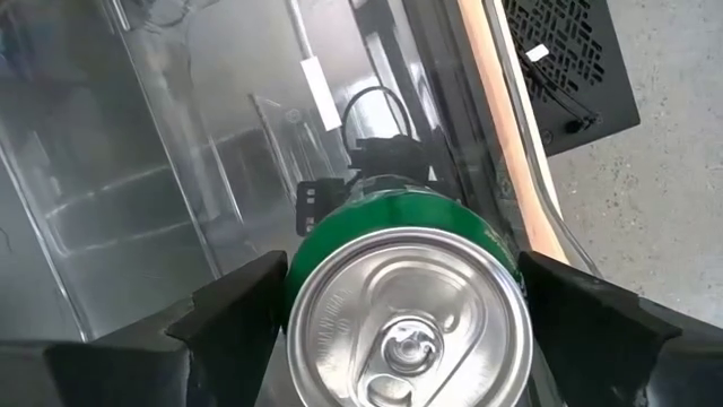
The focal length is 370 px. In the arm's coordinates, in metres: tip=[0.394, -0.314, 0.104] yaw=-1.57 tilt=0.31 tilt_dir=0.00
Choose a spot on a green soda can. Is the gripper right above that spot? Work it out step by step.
Green soda can: pixel (408, 305)
Going straight down, the gripper lands at: (401, 267)
Offset right in the image ≈ -0.001 m
Offset up in the image ≈ -0.003 m
Image right, in the arm's axes = (cos(yaw), sin(yaw)) = (cos(-1.57), sin(-1.57)) = (0.001, -1.000)
Image up, in the arm's axes = (-sin(yaw), cos(yaw)) = (1.000, 0.001)
Move = offset right · image right + offset up · image up = -0.001 · (0.001, -1.000) + (-0.003) · (1.000, 0.001) = (-0.003, 0.001) m
Goal = tip + move = (0.394, -0.314) + (-0.003, 0.001) = (0.391, -0.313) m
Distance to move = √((-0.003)² + 0.001²) = 0.003 m
Lined up (within 0.02 m)? 0.003 < 0.02, so yes
